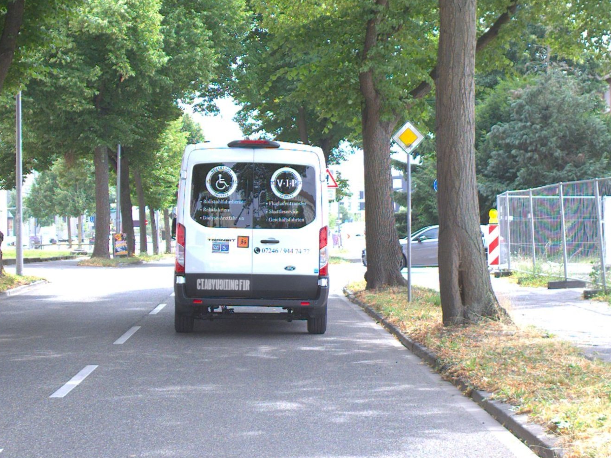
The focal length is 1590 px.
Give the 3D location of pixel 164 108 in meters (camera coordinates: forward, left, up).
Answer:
(72.80, 6.45, 5.46)

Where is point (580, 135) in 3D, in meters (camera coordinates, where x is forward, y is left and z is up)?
(58.29, -10.03, 3.38)

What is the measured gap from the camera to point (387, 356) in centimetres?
1798

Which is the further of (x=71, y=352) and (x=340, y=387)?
(x=71, y=352)

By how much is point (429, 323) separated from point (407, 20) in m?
9.85

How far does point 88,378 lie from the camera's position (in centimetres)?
1504

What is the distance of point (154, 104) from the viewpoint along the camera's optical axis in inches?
2303

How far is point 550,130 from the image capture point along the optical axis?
58.5m

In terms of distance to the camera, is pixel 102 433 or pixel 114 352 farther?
pixel 114 352

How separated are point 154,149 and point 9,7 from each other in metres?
35.1

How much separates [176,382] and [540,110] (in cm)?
4507

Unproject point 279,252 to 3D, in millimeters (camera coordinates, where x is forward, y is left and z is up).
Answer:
(19534, 316, -293)

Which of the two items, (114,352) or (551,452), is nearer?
(551,452)

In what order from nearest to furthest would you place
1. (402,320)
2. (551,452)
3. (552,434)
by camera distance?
(551,452), (552,434), (402,320)

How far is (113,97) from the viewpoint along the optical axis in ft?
195

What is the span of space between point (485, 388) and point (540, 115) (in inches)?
1795

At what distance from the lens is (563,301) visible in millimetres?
27046

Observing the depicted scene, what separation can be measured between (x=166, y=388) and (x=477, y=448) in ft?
14.4

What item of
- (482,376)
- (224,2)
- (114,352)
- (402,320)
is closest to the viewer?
(482,376)

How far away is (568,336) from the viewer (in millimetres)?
18714

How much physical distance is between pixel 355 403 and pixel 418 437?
6.97ft

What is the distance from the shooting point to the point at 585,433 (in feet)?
32.8

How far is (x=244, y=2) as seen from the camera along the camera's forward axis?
5976 centimetres
